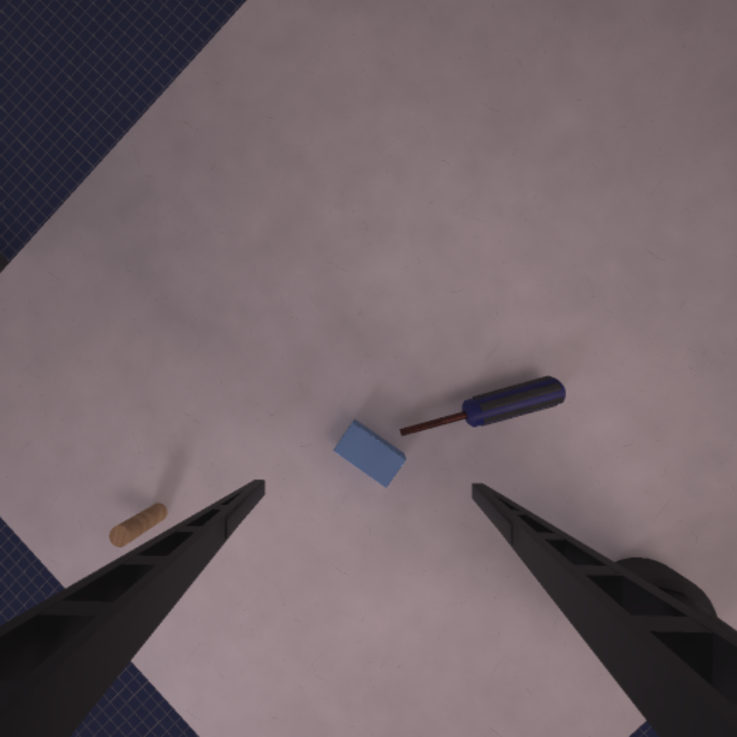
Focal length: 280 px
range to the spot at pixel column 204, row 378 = 0.256 metres.
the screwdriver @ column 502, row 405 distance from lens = 0.223 metres.
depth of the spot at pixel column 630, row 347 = 0.246 metres.
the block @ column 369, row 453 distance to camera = 0.230 metres.
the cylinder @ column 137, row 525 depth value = 0.222 metres.
